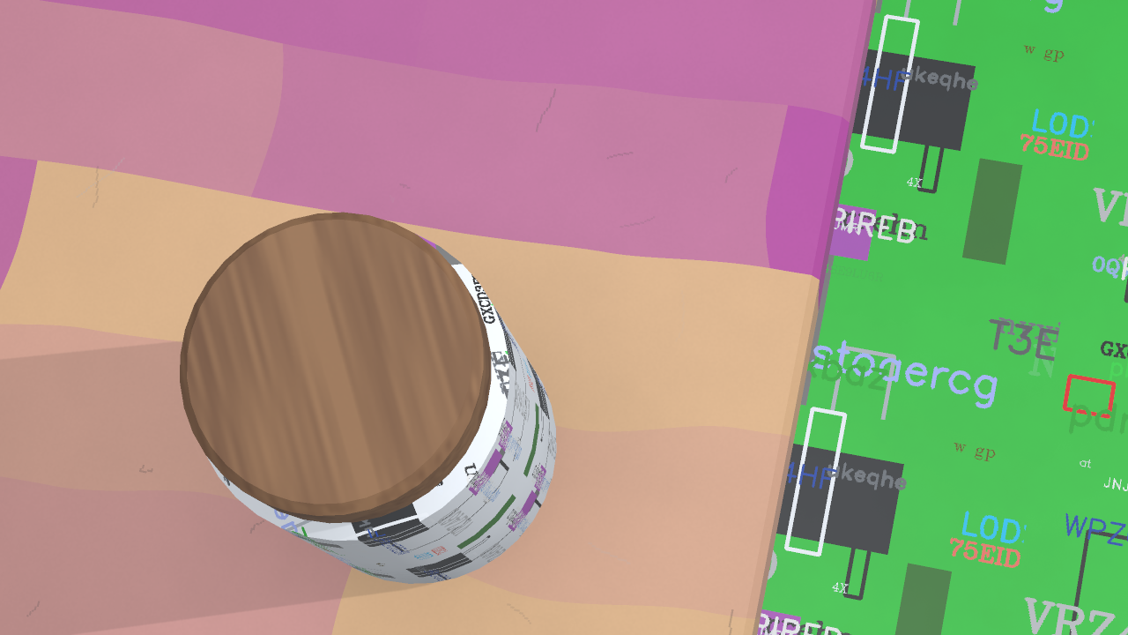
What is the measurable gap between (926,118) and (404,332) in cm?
112.4

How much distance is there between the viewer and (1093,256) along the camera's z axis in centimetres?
149.6

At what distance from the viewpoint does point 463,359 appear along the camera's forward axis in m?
0.444

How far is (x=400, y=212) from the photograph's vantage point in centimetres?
56.7

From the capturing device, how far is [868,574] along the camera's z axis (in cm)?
146.8

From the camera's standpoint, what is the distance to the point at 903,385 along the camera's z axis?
1491 millimetres

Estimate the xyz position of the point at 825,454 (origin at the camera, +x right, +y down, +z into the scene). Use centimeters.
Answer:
(16.9, 8.9, 148.7)

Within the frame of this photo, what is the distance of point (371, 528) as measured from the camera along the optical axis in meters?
0.458

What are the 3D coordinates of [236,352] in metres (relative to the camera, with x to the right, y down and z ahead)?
(-0.064, 0.007, 0.449)

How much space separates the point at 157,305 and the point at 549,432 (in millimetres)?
109

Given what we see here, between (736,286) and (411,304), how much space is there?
12.8 cm

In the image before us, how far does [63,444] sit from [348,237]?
0.478ft

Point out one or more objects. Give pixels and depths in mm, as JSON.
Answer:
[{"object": "jar", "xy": [367, 398], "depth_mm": 444}]

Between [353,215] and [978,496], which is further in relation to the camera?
[978,496]

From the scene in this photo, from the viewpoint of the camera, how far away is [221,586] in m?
0.552

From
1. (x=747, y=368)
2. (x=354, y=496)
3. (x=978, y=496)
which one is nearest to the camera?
(x=354, y=496)

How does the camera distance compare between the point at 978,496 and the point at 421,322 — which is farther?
the point at 978,496

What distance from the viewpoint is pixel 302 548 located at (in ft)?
1.810
